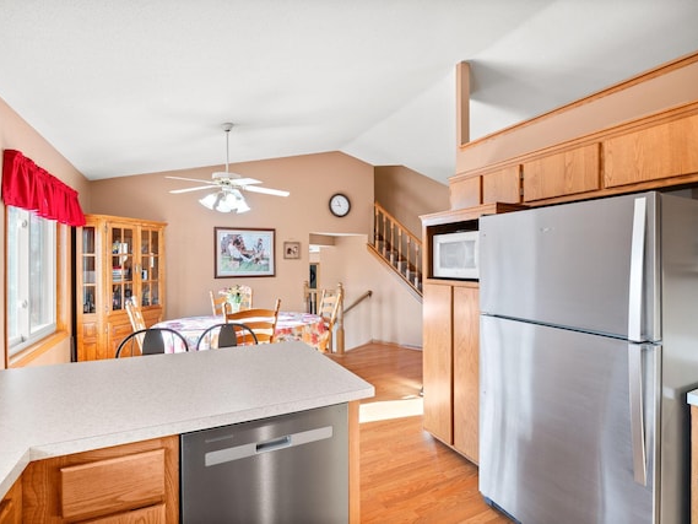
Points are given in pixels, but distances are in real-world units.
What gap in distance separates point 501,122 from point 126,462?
171 inches

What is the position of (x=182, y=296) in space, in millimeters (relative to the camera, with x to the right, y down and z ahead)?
(-2340, 482, 5398)

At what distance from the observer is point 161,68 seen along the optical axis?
2324 millimetres

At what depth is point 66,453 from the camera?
3.11ft

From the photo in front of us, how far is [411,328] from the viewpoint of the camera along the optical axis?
6209mm

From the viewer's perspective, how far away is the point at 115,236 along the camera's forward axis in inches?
178

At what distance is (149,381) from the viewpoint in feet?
4.71

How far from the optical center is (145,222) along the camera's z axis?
4.83 m

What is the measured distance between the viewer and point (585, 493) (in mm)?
1647

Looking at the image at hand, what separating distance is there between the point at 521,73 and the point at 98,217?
4.53m

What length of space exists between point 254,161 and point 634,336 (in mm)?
5349

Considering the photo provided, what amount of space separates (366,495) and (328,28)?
2730 millimetres

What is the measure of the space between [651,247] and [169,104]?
3.14 m

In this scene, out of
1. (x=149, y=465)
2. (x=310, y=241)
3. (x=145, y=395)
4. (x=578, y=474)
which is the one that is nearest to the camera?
(x=149, y=465)

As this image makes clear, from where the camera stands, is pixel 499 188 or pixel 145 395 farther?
pixel 499 188

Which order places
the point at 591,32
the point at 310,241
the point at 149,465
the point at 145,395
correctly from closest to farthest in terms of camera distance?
the point at 149,465 < the point at 145,395 < the point at 591,32 < the point at 310,241

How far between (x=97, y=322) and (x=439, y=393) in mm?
3793

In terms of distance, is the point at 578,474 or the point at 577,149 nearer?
the point at 578,474

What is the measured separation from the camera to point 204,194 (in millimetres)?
5578

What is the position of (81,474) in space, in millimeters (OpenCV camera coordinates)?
(-671, 532, 965)

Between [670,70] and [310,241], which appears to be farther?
[310,241]

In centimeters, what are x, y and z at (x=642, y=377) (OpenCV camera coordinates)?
(108, 42, 142)

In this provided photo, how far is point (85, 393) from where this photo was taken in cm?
130
